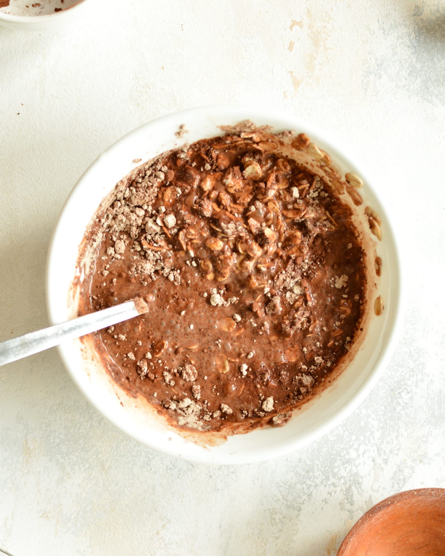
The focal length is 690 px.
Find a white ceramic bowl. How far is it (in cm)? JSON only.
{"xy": [138, 409], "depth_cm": 33.1}
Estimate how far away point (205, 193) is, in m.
0.327
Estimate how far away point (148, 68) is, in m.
0.348
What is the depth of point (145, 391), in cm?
33.6
